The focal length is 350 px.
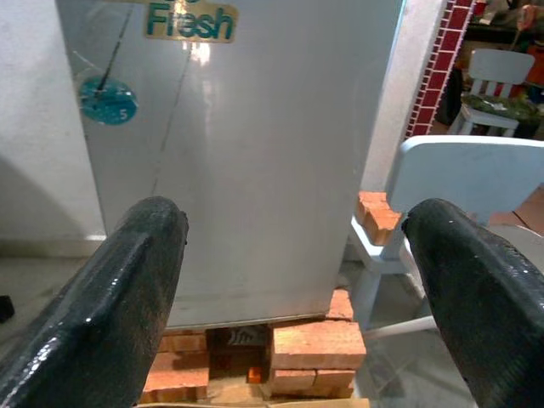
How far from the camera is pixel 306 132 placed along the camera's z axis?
0.53 m

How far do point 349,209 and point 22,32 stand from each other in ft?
2.94

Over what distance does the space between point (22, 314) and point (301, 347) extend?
827mm

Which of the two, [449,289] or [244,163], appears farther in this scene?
[244,163]

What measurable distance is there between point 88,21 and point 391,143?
35.07 inches

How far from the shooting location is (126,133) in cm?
48.3

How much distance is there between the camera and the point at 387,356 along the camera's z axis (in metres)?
0.96

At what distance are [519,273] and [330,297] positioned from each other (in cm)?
76.3

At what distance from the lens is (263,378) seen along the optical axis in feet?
2.86

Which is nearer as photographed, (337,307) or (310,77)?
(310,77)

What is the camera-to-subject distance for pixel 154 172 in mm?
522

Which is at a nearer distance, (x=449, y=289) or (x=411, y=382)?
(x=449, y=289)

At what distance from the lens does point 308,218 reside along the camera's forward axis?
0.63 m

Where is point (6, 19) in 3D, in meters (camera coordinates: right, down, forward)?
(-0.639, -0.443, 0.810)

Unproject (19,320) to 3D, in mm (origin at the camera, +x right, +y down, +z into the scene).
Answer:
(-724, 335, 970)

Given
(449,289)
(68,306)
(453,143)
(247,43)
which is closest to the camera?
(68,306)

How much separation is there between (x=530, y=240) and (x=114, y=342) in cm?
100.9

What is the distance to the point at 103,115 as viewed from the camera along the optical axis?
464 mm

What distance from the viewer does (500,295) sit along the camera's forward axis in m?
0.06

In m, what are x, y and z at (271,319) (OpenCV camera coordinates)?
(0.000, 0.270, 0.792)

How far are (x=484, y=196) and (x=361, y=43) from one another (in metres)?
0.51

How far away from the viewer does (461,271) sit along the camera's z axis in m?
0.07

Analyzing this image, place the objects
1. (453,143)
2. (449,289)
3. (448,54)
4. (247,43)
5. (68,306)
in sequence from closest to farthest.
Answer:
(68,306) → (449,289) → (247,43) → (453,143) → (448,54)
